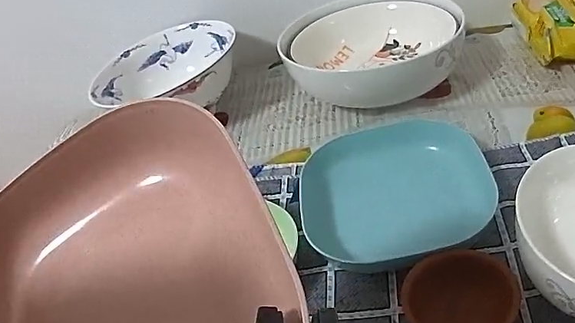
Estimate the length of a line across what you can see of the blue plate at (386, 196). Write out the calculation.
True span ≈ 14.6 cm
Edges: (302, 221), (488, 168)
Span in pixels = √((488 - 302)² + (221 - 168)²) = 193 px
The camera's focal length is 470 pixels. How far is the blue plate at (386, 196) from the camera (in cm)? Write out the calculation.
Distance from the camera = focal length × true span / span in pixels = 470 × 14.6 / 193 = 35.6 cm
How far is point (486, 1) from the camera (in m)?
0.526
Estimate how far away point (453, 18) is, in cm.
44.7
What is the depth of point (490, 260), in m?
0.277
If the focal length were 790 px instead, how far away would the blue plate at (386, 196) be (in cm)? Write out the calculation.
Distance from the camera = focal length × true span / span in pixels = 790 × 14.6 / 193 = 59.8 cm
